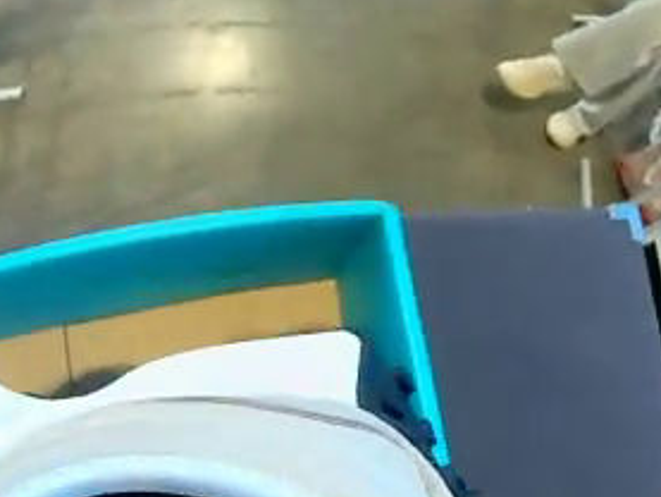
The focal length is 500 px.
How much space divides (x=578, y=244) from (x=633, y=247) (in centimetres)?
7.5

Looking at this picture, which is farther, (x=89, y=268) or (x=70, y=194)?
(x=70, y=194)

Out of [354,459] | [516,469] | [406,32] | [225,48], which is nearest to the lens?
[354,459]

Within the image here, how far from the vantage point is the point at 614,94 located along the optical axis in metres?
1.259

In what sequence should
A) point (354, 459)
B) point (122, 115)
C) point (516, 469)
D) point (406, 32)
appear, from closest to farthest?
point (354, 459) < point (516, 469) < point (122, 115) < point (406, 32)

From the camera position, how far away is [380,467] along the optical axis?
0.082 m

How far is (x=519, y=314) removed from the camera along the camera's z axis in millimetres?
407

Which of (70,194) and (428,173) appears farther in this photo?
(428,173)

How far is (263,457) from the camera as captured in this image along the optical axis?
0.248 feet

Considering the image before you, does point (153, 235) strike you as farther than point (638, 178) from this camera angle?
No

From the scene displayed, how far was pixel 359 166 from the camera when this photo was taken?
1.300 metres

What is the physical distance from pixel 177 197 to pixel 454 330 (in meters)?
0.957

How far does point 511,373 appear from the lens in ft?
1.277

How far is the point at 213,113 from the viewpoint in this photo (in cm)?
128.0

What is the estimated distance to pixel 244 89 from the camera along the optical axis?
51.77 inches

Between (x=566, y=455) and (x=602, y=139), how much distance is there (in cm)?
144.2

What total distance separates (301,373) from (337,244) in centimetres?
17.7

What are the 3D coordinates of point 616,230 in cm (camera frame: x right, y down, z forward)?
(28.6, -2.8, 45.3)

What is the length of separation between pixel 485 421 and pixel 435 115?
3.791ft

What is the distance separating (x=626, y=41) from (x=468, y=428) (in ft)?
3.895

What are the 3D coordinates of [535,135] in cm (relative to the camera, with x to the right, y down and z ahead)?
(61.1, -37.2, 144.8)

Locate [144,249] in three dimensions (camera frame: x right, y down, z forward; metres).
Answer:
(-0.093, -0.003, 0.240)

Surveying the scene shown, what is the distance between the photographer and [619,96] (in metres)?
1.266
